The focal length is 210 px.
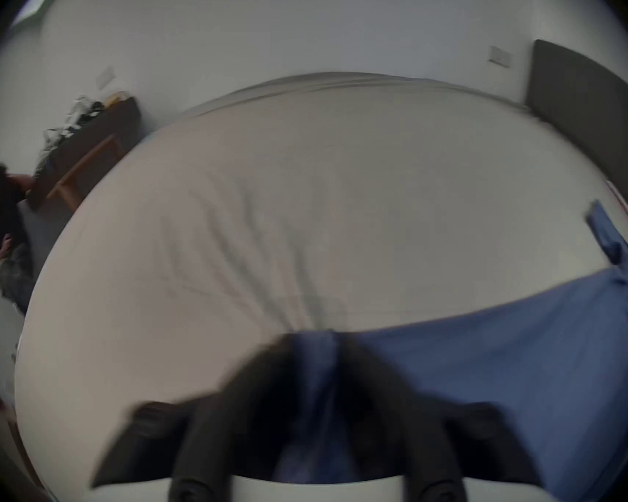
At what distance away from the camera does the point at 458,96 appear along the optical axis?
420 millimetres

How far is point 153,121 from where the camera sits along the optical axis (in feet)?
2.597

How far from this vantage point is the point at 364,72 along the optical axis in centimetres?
54.4

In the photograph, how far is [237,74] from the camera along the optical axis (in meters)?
0.687

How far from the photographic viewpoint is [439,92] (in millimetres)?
421

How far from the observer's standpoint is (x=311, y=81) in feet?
1.539

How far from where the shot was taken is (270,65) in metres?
0.672

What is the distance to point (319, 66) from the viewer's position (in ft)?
2.217
